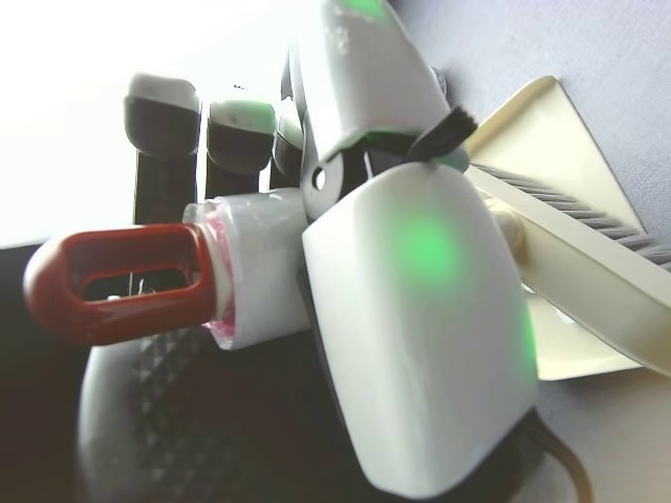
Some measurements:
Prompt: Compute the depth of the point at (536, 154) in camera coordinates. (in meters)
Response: Roughly 0.214m.

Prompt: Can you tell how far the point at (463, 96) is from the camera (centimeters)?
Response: Roughly 25.4cm.

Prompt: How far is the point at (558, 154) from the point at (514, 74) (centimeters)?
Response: Roughly 6.3cm.

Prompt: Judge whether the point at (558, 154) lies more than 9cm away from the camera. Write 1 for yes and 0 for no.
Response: 1

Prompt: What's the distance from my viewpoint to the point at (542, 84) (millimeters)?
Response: Roughly 199mm.

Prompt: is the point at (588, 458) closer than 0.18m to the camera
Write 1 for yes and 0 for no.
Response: 0

